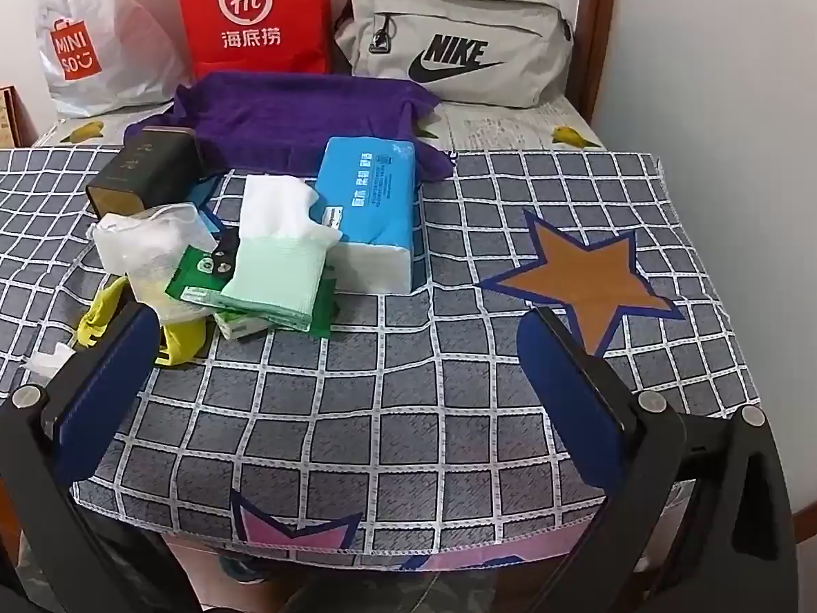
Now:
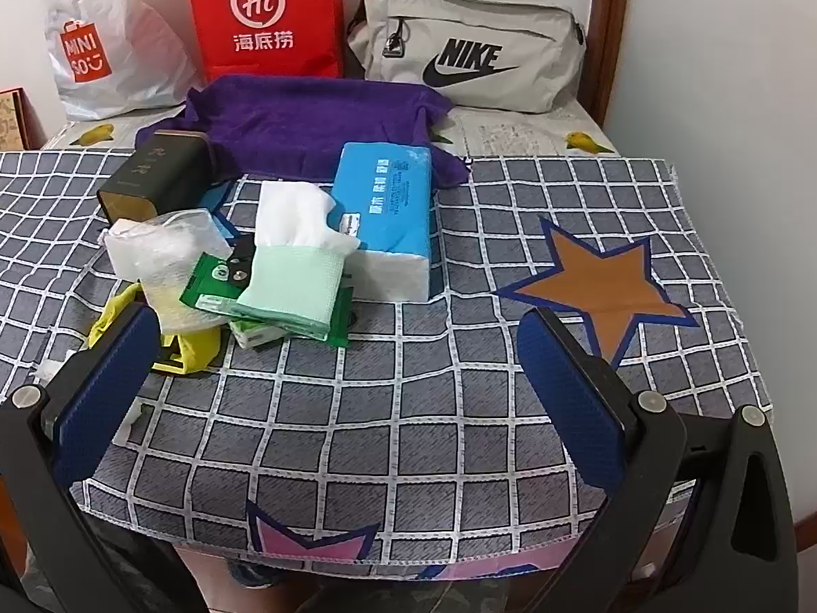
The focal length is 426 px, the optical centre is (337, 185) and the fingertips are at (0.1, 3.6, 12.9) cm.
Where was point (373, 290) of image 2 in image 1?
[356, 282]
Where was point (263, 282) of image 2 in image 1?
[246, 274]
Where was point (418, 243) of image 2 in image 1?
[400, 235]
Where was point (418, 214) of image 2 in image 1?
[401, 207]
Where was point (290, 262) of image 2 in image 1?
[273, 254]
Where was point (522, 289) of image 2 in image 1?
[505, 282]
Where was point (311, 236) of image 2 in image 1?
[294, 229]
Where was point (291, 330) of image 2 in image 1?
[275, 321]
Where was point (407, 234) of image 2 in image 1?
[388, 226]
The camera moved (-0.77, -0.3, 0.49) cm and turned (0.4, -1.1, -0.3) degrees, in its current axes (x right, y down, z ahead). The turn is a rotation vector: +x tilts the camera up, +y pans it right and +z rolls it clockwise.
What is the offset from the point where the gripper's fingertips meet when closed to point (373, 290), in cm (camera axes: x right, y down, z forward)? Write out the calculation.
Match in image 1: (356, 282)
Lens distortion: small
Corrected for the turn = (356, 282) rotated by (-0.4, 1.1, 0.3) degrees = (364, 285)
Parallax in x = 364 - 373 = -9 px, too small to triangulate
Depth ≈ 33.3 cm
Right of the camera ≈ 2.9 cm
Down from the camera ≈ 8.4 cm
Offset = (right, down, depth) - fingertips = (2.9, 8.4, 33.3) - (0.1, 3.6, 12.9) = (2.8, 4.8, 20.4) cm
Would the fingertips close on that exact spot? no
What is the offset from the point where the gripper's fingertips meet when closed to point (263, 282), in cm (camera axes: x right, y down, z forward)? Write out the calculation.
Match in image 1: (246, 274)
Lens distortion: small
Corrected for the turn = (246, 274) rotated by (-0.4, 1.1, 0.3) degrees = (254, 276)
Parallax in x = 254 - 263 = -9 px, too small to triangulate
Depth ≈ 29.8 cm
Right of the camera ≈ -5.3 cm
Down from the camera ≈ 7.0 cm
Offset = (right, down, depth) - fingertips = (-5.3, 7.0, 29.8) - (0.1, 3.6, 12.9) = (-5.4, 3.4, 16.9) cm
Would the fingertips close on that exact spot? no
